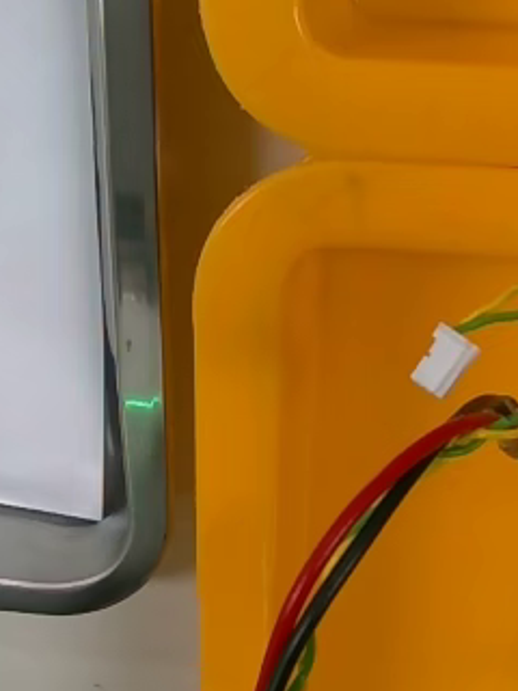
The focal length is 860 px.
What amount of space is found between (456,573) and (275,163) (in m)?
0.127

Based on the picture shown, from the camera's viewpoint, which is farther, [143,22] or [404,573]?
[404,573]

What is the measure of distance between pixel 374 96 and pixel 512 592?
163mm

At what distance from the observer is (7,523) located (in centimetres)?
24.8

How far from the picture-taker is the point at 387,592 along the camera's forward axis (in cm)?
25.0

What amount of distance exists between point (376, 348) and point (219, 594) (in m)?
0.079

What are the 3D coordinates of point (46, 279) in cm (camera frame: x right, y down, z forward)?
(-5.6, -1.7, 22.8)

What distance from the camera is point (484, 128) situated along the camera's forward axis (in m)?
0.139

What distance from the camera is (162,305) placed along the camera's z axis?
0.198 meters

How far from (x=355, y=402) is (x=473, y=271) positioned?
47 mm

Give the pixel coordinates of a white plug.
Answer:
(443, 359)

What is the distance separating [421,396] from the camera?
22.7cm

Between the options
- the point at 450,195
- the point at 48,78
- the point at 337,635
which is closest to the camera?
the point at 450,195

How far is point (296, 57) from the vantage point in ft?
0.455

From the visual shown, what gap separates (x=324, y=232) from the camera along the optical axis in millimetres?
148

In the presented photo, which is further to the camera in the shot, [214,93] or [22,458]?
[22,458]

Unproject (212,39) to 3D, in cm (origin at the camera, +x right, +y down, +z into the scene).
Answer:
(-0.7, -4.8, 14.0)

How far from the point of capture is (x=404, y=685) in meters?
0.262
